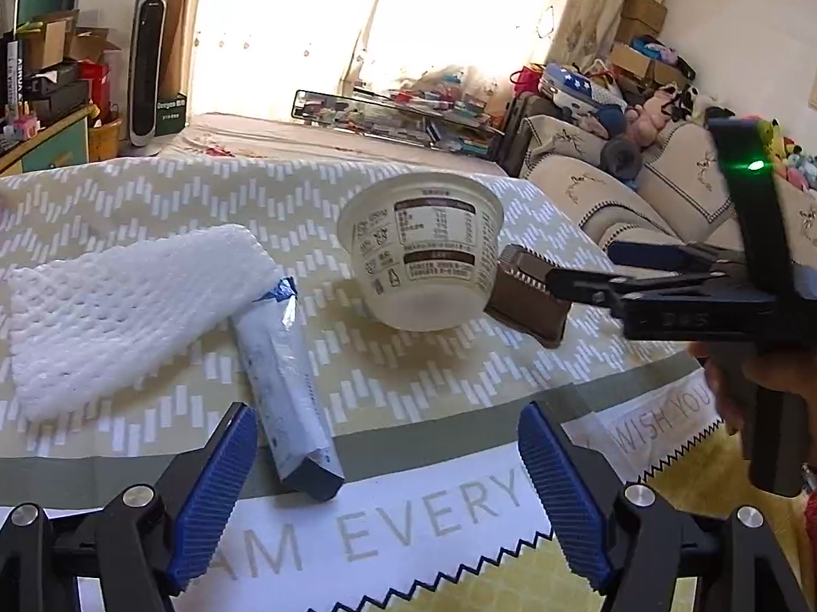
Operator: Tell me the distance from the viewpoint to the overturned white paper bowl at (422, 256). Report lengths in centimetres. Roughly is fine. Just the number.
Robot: 19
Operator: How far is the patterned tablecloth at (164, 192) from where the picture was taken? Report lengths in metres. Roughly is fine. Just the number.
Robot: 0.26
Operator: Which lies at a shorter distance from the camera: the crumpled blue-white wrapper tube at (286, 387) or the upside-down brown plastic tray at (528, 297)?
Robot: crumpled blue-white wrapper tube
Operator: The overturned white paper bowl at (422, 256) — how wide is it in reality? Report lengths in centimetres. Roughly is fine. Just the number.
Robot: 8
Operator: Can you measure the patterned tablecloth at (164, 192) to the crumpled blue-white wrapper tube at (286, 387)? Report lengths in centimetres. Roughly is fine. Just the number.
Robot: 19
